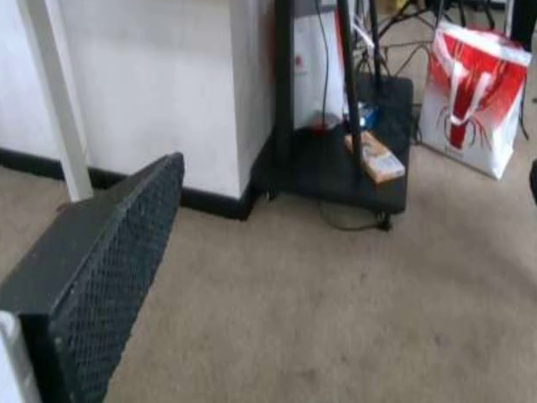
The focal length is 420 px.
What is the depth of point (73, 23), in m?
1.01
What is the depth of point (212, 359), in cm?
81.9
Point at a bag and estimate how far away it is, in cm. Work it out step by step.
Position in the image: (475, 83)
Opposite edges: (424, 92), (519, 109)
Apparent size = sqrt((519 - 424)^2 + (109 - 92)^2) = 97 px
Actual size ≈ 28.4 cm
Depth = focal length * actual size / apparent size = 420 * 28.4 / 97 = 123.0 cm
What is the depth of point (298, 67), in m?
1.14
